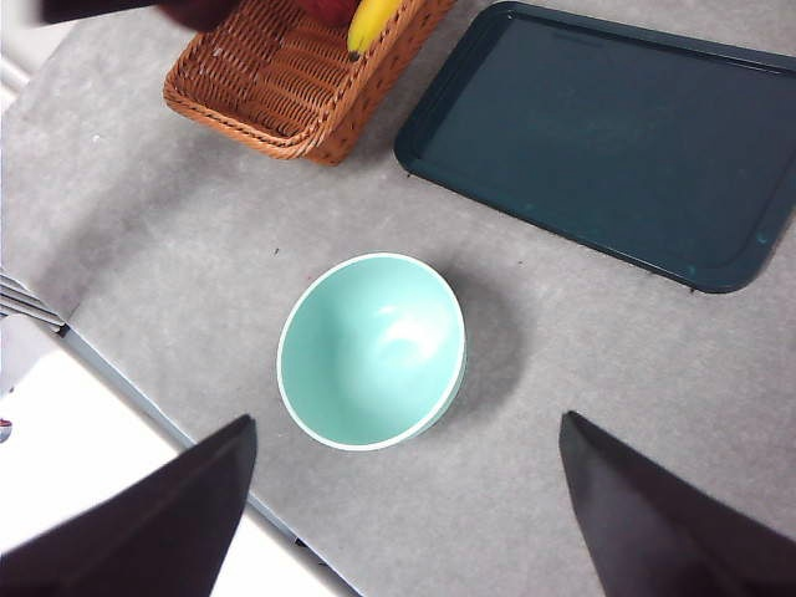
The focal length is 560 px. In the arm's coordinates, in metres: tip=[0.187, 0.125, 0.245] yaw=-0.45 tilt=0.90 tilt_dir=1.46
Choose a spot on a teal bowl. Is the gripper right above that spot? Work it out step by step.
Teal bowl: at (371, 351)
Going straight down, the gripper lands at: (563, 522)
Gap right in the picture ~ -0.114 m
Gap up in the picture ~ 0.110 m
Picture right, in the arm's axes = (cos(yaw), sin(yaw)) = (cos(-0.45), sin(-0.45)) = (0.900, -0.435)
Picture up, in the arm's axes = (-sin(yaw), cos(yaw)) = (0.435, 0.900)
Move = gap right * picture right + gap up * picture up = -0.114 * (0.900, -0.435) + 0.110 * (0.435, 0.900) = (-0.055, 0.149) m
New position = tip + move = (0.187, 0.125) + (-0.055, 0.149) = (0.132, 0.274) m
Distance to move = sqrt((-0.055)**2 + 0.149**2) = 0.159 m
Lined up (within 0.02 m)? 0.159 >= 0.02, so no
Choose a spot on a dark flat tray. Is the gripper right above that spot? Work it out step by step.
Dark flat tray: at (610, 137)
Going straight down, the gripper lands at: (563, 522)
Gap right in the picture ~ 0.060 m
Gap up in the picture ~ 0.240 m
Picture right, in the arm's axes = (cos(yaw), sin(yaw)) = (cos(-0.45), sin(-0.45)) = (0.900, -0.435)
Picture up, in the arm's axes = (-sin(yaw), cos(yaw)) = (0.435, 0.900)
Move = gap right * picture right + gap up * picture up = 0.060 * (0.900, -0.435) + 0.240 * (0.435, 0.900) = (0.158, 0.190) m
New position = tip + move = (0.187, 0.125) + (0.158, 0.190) = (0.345, 0.315) m
Distance to move = sqrt(0.158**2 + 0.190**2) = 0.247 m
Lined up (within 0.02 m)? 0.247 >= 0.02, so no
